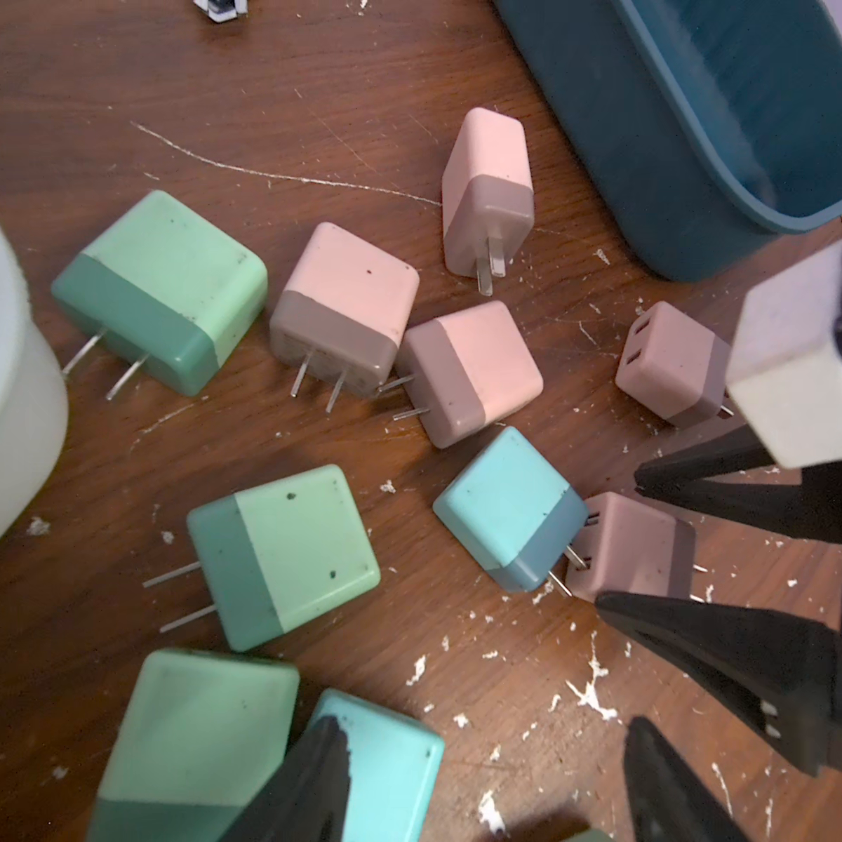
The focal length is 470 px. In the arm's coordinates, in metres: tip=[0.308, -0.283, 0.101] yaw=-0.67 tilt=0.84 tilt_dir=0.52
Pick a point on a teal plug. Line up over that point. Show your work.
Teal plug: at (388, 759)
Where the gripper would land: (389, 677)
Offset right in the picture ≈ -0.005 m
Offset up in the picture ≈ -0.018 m
Picture right, in the arm's axes = (cos(yaw), sin(yaw)) = (cos(-0.67), sin(-0.67)) = (0.784, -0.621)
Picture up, in the arm's axes = (-sin(yaw), cos(yaw)) = (0.621, 0.784)
Move = offset right × picture right + offset up × picture up = -0.005 × (0.784, -0.621) + (-0.018) × (0.621, 0.784) = (-0.015, -0.011) m
Target = tip + move = (0.308, -0.283) + (-0.015, -0.011) = (0.293, -0.294) m
Distance to move = √((-0.015)² + (-0.011)²) = 0.019 m
Lined up before the move (within 0.02 m)? 0.019 < 0.02, so yes
